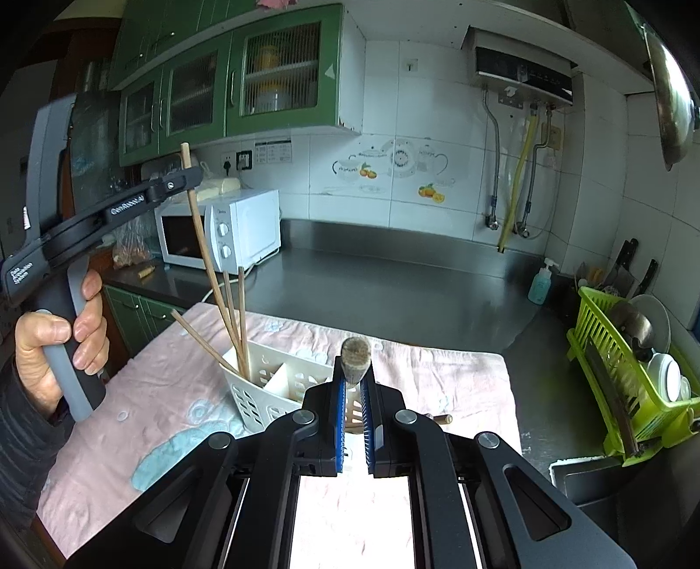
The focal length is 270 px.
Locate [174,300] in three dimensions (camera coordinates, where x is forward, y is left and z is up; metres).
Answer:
(0.743, 0.567, -0.008)

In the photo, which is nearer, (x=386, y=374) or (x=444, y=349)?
(x=386, y=374)

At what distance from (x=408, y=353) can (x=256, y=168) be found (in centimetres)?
96.8

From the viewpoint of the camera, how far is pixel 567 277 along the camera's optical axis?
0.712 meters

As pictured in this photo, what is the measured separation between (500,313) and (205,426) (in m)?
0.797

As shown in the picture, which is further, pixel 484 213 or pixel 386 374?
pixel 484 213

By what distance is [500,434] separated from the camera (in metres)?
0.355

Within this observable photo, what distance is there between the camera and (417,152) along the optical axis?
0.844 metres

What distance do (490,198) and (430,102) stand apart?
1.346 feet

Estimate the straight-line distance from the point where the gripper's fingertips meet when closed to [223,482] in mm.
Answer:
86

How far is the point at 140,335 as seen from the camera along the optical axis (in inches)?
36.90

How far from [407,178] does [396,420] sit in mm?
975

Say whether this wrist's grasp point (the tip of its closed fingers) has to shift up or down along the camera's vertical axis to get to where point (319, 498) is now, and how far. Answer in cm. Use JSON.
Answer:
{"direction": "down", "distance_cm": 22.2}

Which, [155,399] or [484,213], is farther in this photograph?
[484,213]

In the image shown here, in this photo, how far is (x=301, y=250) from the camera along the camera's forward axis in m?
1.093

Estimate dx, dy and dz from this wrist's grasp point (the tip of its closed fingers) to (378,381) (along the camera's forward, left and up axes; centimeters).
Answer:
(34.4, -5.2, -11.4)

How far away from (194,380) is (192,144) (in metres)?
0.771

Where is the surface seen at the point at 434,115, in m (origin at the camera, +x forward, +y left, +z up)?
(0.757, -0.301, 0.643)

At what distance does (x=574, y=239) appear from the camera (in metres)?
0.671

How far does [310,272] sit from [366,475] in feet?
2.271

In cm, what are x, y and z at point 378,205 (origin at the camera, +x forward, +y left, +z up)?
(97.9, -11.2, 35.3)

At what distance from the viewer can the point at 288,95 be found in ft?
2.231

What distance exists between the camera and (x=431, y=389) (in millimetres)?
454

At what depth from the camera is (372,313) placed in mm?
694

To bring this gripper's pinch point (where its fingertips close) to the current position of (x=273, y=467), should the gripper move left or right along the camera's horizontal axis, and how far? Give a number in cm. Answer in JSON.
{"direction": "left", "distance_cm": 1.9}

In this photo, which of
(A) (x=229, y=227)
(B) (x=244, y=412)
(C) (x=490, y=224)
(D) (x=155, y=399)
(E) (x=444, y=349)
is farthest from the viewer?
(C) (x=490, y=224)

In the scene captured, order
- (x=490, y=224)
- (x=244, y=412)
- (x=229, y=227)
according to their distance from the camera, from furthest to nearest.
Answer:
(x=490, y=224)
(x=229, y=227)
(x=244, y=412)
